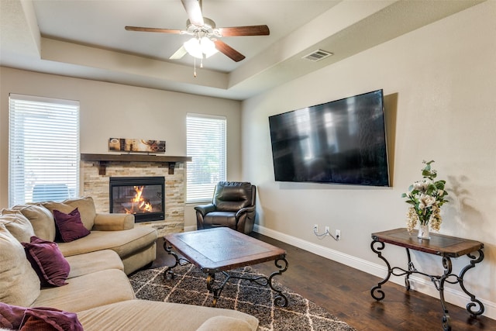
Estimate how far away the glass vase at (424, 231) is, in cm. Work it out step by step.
Edge pixels: (423, 224), (423, 239)
True span: about 13.2 cm
Span in the image = 239 - 224 = 15 px
Focal length: about 280 px
Distance = focal length * true span / span in the image = 280 * 13.2 / 15 = 246.4 cm
